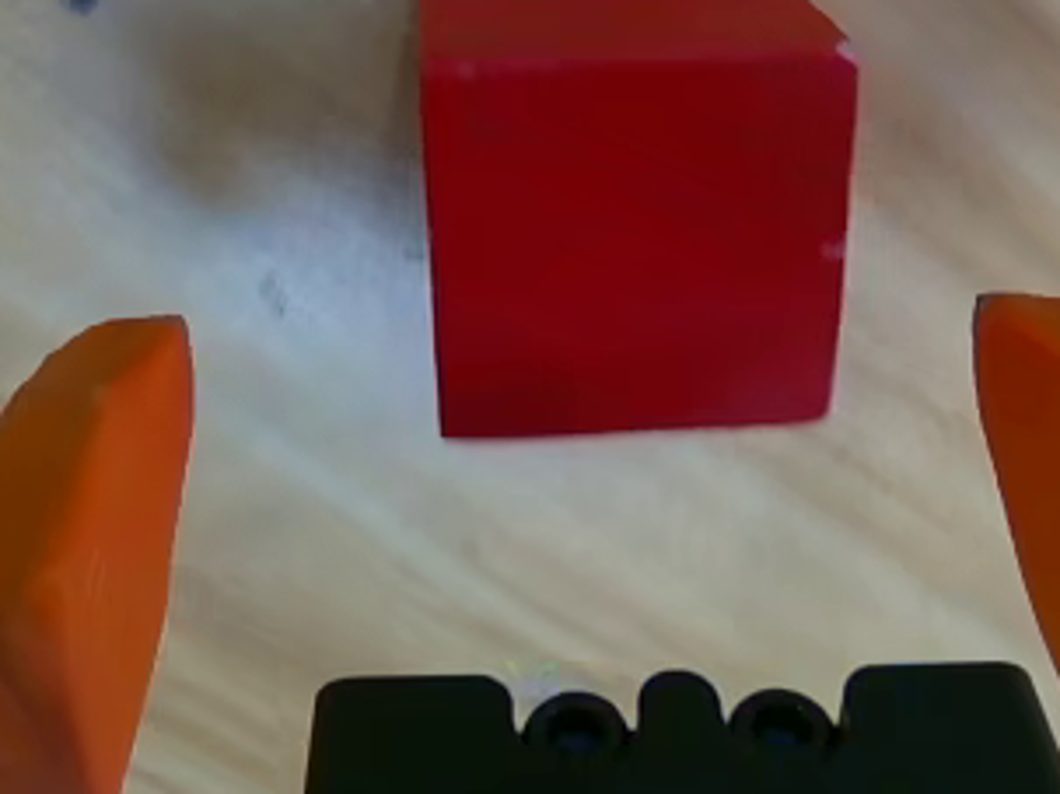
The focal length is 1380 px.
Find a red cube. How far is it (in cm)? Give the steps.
Pixel: (638, 120)
Endpoints: (429, 205), (848, 187)
Size in the image = sqrt((848 - 429)^2 + (205 - 187)^2) = 419 px
Physical size ≈ 3.9 cm
Distance from the camera = focal length * physical size / size in the image = 1380 * 3.9 / 419 = 12.8 cm
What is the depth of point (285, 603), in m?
0.197
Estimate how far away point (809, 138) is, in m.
0.127
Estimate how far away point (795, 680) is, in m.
0.209
